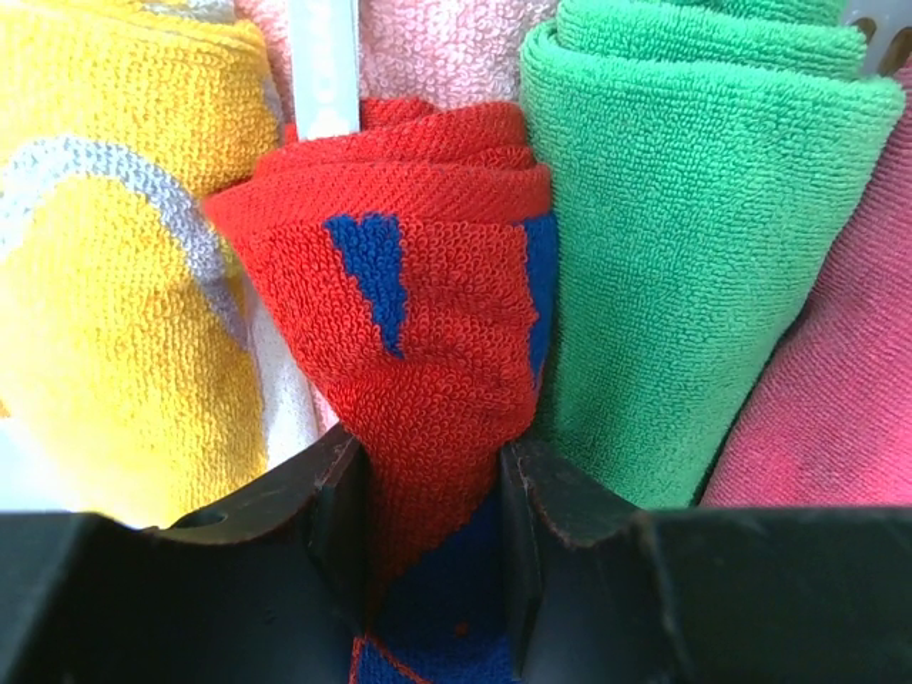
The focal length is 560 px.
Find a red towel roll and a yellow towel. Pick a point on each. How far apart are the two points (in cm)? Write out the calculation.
Red towel roll: at (394, 242), depth ~ 9.6 cm
Yellow towel: at (137, 106), depth ~ 9.2 cm
Difference across the image ~ 4.8 cm
Depth difference = 9.6 - 9.2 = 0.4 cm
Total distance = sqrt(difference across the image**2 + depth difference**2) = sqrt(4.8**2 + 0.4**2) = 4.8 cm
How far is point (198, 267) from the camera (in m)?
0.113
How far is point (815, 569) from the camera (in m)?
0.032
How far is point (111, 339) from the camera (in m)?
0.111
